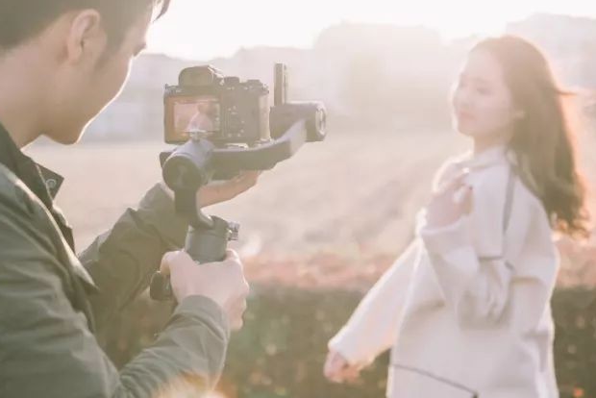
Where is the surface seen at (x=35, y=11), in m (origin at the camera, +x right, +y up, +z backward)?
(-0.41, 0.29, -1.41)

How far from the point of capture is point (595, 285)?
16.5 ft

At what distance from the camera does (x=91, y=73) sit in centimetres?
150

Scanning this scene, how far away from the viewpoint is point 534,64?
3217mm

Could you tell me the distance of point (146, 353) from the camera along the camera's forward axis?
4.54 feet

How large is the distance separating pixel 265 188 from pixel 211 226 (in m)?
27.9

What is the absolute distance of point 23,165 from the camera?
4.82 ft

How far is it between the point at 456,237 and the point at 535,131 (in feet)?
1.73

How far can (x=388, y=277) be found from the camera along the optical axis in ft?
11.1

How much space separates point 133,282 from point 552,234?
176 centimetres

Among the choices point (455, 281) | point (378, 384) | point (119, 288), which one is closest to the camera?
point (119, 288)

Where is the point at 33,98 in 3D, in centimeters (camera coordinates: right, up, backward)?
(-43, 16, -147)

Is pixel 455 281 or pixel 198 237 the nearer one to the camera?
pixel 198 237

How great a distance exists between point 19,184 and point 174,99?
2.14ft

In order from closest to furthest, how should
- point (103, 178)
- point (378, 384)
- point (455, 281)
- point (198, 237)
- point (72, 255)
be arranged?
point (72, 255)
point (198, 237)
point (455, 281)
point (378, 384)
point (103, 178)

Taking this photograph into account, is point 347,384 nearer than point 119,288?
No

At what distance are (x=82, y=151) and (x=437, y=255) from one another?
117ft

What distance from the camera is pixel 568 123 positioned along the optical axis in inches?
130

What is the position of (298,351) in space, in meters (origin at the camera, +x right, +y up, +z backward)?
(0.00, -0.87, -5.25)

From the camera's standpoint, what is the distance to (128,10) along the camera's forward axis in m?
1.47

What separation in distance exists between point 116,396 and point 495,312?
193cm

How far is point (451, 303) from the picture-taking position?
2995 millimetres
